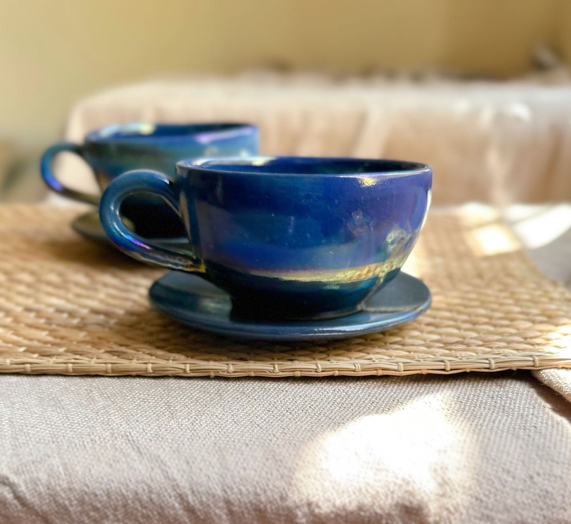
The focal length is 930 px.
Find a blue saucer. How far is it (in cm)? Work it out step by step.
Location: (219, 321)
Endpoints: (151, 303), (423, 312)
Span in pixels = sqrt((423 - 151)^2 + (312 - 303)^2) = 272 px
True span: about 11.9 cm
Distance from the camera = focal length * true span / span in pixels = 930 * 11.9 / 272 = 40.7 cm
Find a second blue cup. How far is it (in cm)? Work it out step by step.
Location: (148, 155)
Endpoints: (46, 182), (256, 137)
Span in pixels = sqrt((256 - 46)^2 + (182 - 137)^2) = 215 px
True span: about 12.1 cm
Distance from the camera = focal length * true span / span in pixels = 930 * 12.1 / 215 = 52.3 cm
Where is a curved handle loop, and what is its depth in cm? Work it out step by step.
Location: (134, 240)
Endpoints: (115, 178), (179, 269)
Span in pixels = sqrt((179 - 115)^2 + (269 - 178)^2) = 111 px
True span: about 4.9 cm
Distance from the camera = focal length * true span / span in pixels = 930 * 4.9 / 111 = 41.1 cm
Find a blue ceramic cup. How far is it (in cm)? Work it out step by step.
Location: (282, 227)
Endpoints: (102, 223), (419, 229)
Span in pixels = sqrt((419 - 102)^2 + (229 - 223)^2) = 317 px
True span: about 13.2 cm
Distance from the camera = focal length * true span / span in pixels = 930 * 13.2 / 317 = 38.7 cm
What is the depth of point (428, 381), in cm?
38.0
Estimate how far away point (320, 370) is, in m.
0.378
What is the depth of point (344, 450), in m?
0.337
